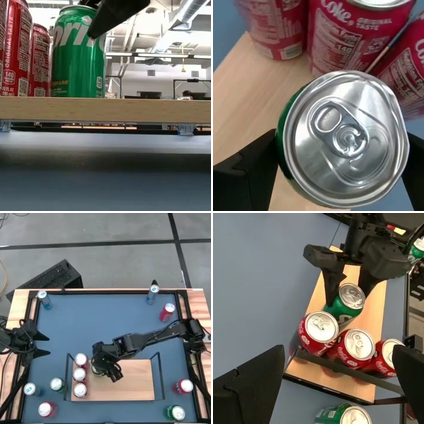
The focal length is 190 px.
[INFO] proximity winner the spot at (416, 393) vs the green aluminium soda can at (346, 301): The spot at (416, 393).
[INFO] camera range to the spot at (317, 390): 40.9 centimeters.
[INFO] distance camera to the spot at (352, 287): 34.0 centimeters.
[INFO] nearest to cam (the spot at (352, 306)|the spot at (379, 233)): The spot at (379, 233).
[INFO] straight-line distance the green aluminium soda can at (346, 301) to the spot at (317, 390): 21.0 centimeters.
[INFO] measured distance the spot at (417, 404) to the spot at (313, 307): 36.9 centimeters.
